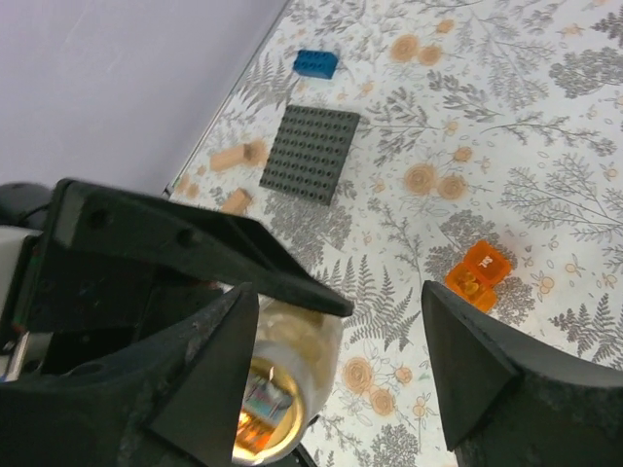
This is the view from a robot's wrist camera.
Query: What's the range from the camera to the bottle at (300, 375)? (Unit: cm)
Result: ~14.6 cm
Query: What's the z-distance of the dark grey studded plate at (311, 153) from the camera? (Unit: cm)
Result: ~58.0 cm
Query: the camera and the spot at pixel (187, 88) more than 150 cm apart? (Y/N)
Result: N
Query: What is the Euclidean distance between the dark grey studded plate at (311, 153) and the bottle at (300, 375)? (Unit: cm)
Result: ~46.2 cm
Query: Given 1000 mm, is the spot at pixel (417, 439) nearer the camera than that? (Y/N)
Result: Y
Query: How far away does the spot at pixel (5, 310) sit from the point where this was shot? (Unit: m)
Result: ~0.168 m
